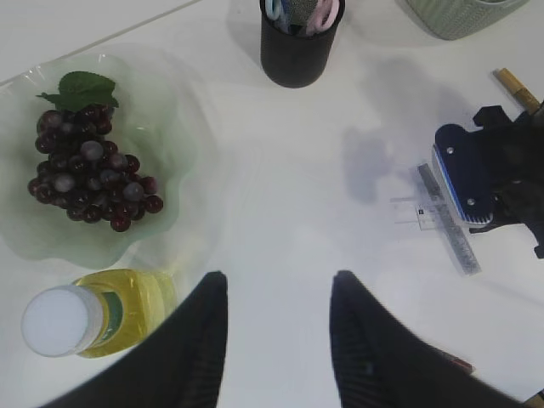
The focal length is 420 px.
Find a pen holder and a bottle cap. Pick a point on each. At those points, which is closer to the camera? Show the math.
Pen holder: pixel (293, 59), depth ≈ 44.0 cm
Bottle cap: pixel (61, 323), depth ≈ 24.1 cm
Compare the depths: 24.1 < 44.0
Closer to the camera: bottle cap
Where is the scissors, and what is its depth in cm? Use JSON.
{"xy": [321, 19], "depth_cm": 40.4}
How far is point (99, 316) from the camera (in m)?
0.255
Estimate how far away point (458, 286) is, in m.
0.455
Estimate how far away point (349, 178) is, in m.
0.478
